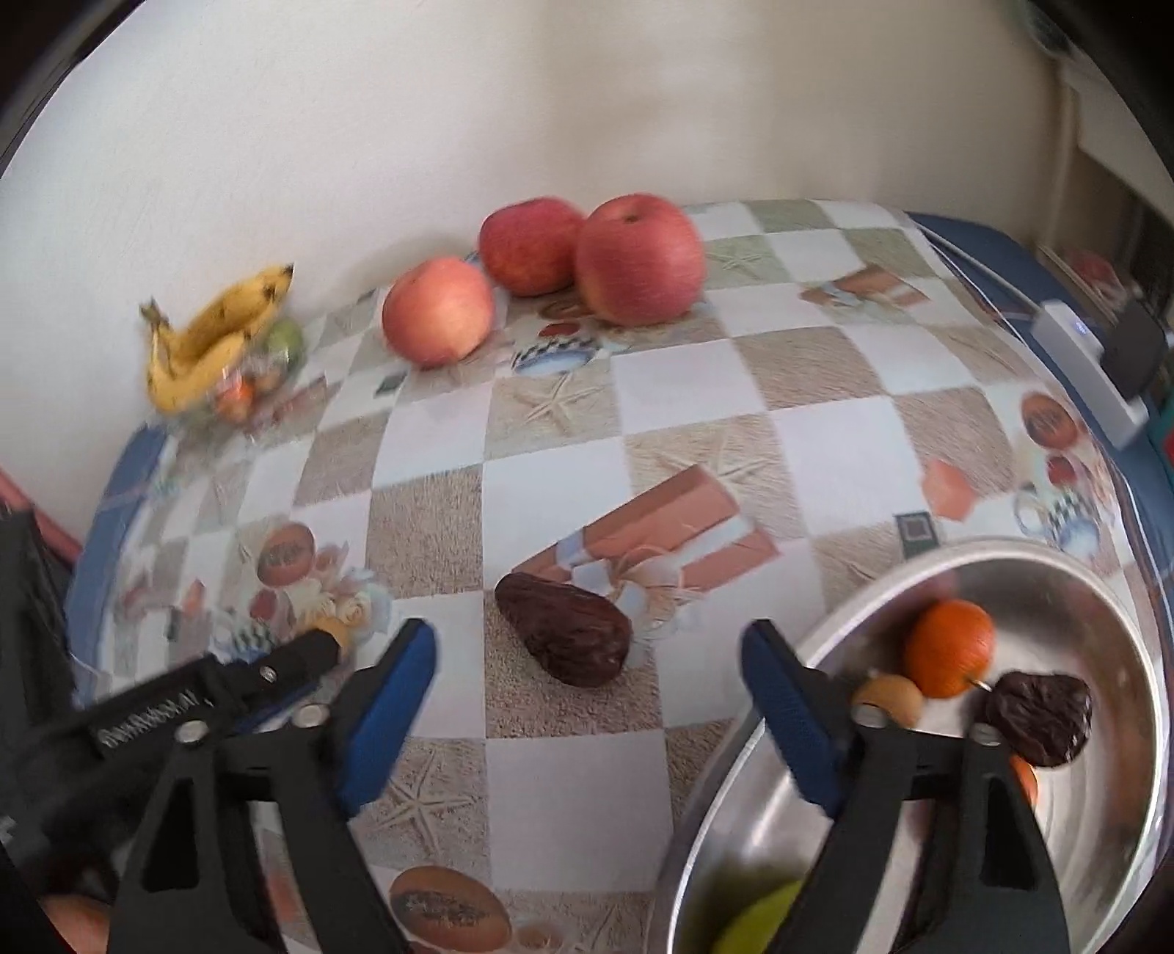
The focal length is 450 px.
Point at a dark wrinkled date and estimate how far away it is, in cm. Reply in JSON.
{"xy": [563, 639], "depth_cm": 13.3}
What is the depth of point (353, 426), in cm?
25.2
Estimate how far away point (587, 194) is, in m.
0.312
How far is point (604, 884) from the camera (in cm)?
11.3
